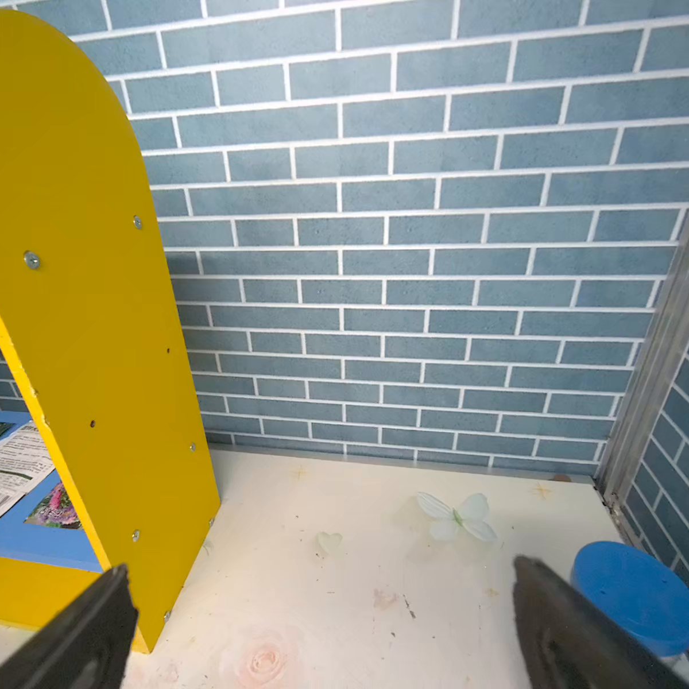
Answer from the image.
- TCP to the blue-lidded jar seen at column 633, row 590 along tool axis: 11.2 cm.
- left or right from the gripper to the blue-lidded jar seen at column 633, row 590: Right.
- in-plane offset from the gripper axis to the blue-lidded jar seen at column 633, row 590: Right by 22.1 cm and down by 16.7 cm.
